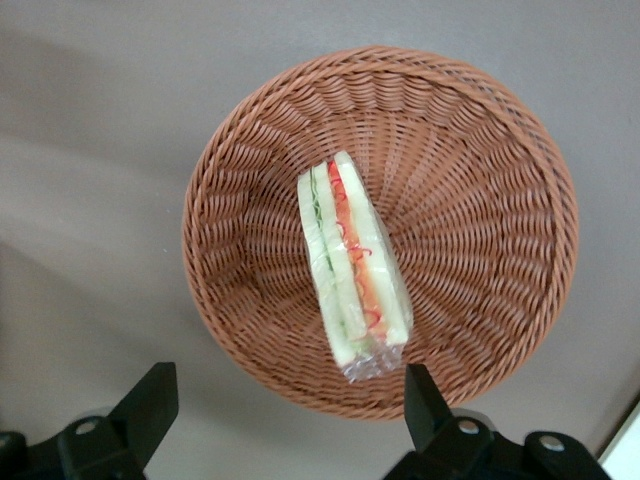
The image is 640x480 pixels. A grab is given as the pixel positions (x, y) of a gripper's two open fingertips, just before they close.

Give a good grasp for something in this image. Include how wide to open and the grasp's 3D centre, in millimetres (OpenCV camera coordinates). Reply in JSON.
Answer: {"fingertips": [[297, 301], [417, 266]], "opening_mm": 81, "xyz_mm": [21, 25, 251]}

